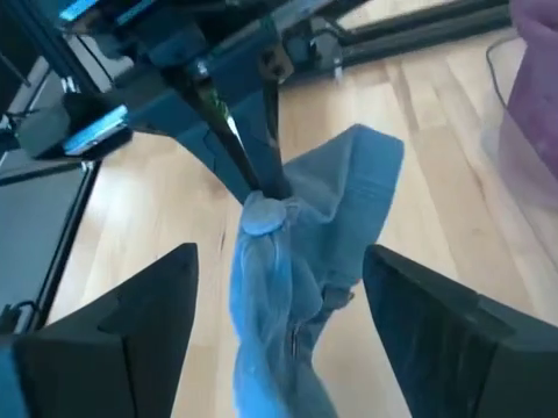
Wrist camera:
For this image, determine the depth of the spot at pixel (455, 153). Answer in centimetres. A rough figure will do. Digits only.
45

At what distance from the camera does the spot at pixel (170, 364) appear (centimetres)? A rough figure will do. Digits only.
8

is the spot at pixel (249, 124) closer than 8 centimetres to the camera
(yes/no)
no

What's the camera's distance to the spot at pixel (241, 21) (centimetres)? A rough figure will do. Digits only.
17

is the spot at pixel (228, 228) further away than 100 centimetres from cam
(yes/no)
no

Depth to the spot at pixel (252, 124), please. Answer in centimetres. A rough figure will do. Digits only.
17

